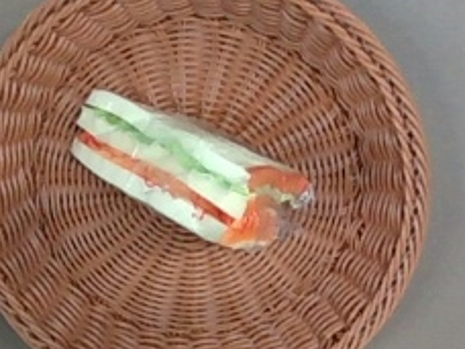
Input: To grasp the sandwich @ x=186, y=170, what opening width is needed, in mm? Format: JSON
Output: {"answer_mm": 53}
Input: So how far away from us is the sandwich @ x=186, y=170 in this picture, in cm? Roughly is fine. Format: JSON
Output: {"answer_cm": 44}
